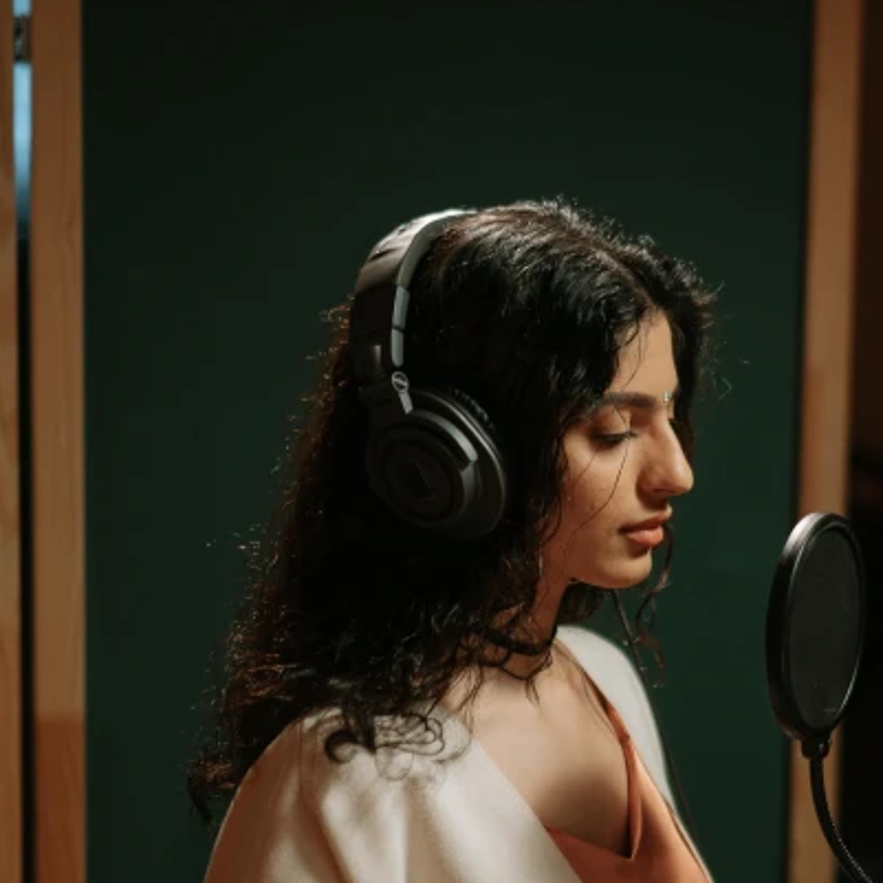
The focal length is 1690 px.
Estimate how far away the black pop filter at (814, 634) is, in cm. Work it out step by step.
Endpoints: (814, 512), (814, 756)
True span ≈ 14.5 cm
Span in pixels = 756 - 512 = 244 px
Distance from the camera = focal length * true span / span in pixels = 1690 * 14.5 / 244 = 100.4 cm
